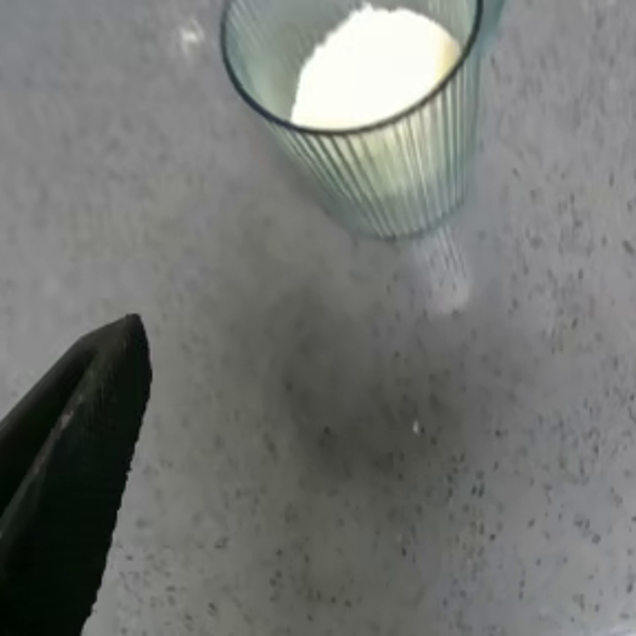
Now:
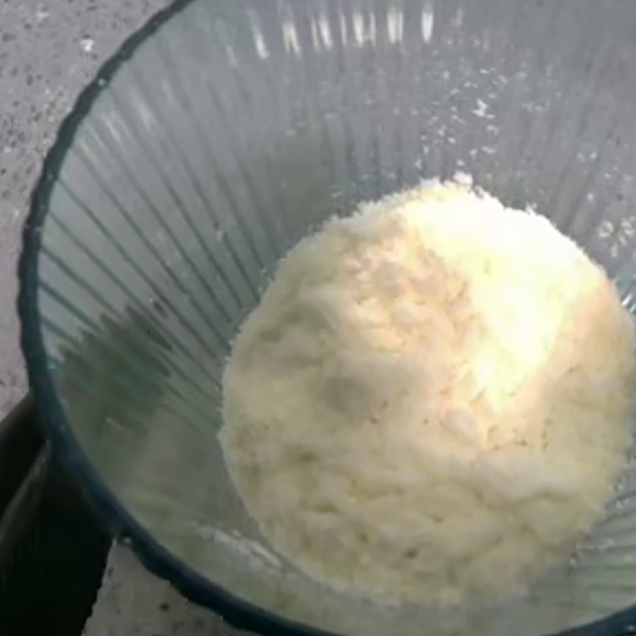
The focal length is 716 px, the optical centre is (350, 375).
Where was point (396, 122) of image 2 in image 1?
out of view
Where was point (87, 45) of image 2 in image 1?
out of view
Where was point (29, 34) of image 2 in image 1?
out of view
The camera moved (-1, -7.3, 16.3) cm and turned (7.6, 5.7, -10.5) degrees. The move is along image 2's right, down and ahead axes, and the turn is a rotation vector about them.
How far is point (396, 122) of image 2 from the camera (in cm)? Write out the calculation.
In image 1: out of view, so can't triangulate
Depth ~ 12.3 cm
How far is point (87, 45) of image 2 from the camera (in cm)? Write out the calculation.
In image 1: out of view, so can't triangulate
Depth ~ 22.2 cm
